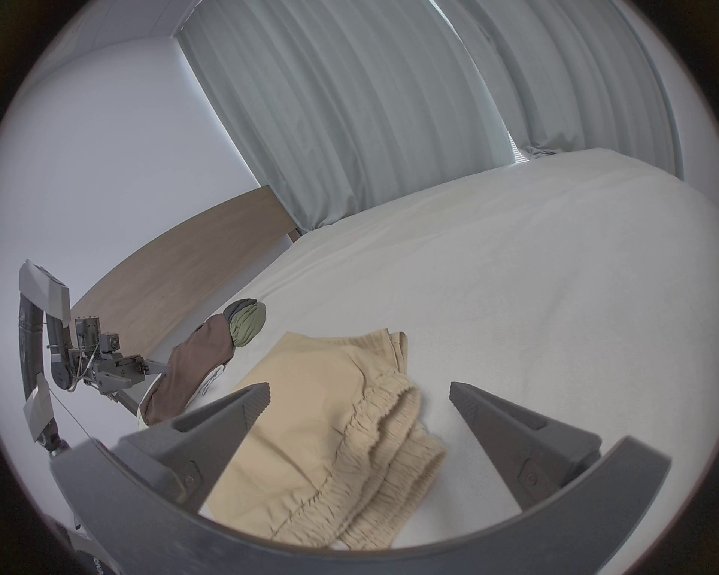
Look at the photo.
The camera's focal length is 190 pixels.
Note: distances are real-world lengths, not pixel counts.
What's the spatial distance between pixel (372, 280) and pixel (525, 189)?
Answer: 19 inches
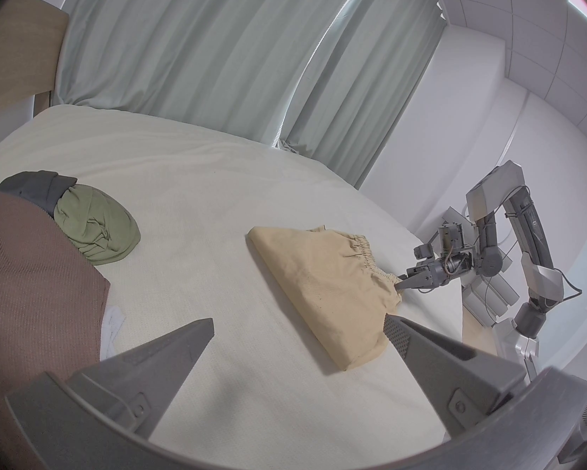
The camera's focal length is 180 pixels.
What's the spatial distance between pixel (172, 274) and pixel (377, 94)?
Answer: 80 inches
